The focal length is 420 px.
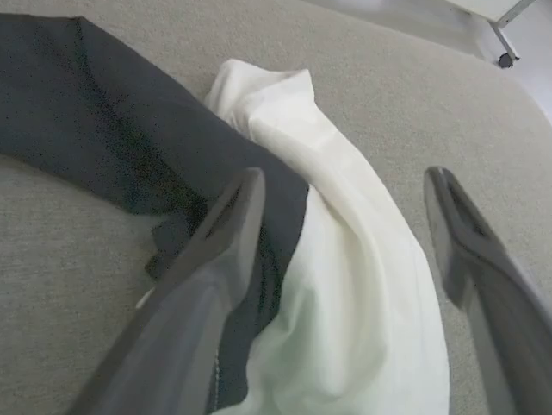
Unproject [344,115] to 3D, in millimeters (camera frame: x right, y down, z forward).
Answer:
(48, -65, 292)

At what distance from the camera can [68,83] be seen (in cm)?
19.0

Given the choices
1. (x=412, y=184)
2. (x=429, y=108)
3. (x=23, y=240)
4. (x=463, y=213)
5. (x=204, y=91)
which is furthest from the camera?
(x=429, y=108)

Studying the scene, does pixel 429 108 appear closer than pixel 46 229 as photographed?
No

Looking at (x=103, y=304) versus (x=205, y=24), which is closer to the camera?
(x=103, y=304)

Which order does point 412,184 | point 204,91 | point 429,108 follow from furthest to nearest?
point 429,108, point 412,184, point 204,91

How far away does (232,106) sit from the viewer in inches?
8.98

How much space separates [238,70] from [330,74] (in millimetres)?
90

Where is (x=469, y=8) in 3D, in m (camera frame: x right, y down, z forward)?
(0.722, -0.744, 1.435)

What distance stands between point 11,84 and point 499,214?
13.97 inches

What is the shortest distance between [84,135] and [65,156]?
1.3cm

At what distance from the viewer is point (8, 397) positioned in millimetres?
156

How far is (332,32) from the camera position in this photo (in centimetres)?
32.8

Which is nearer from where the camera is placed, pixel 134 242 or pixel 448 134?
pixel 134 242

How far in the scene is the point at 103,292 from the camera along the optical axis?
180 mm

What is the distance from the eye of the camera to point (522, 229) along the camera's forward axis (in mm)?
366

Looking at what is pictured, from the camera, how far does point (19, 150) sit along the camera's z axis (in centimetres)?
17.5

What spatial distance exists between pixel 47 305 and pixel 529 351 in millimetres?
161

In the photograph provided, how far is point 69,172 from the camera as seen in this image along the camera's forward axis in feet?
0.596

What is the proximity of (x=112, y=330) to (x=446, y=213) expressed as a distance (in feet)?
0.453

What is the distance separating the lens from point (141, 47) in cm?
22.9

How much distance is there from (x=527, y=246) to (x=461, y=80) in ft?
0.598

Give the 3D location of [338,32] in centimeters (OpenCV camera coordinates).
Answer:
(5.1, -14.5, 33.2)
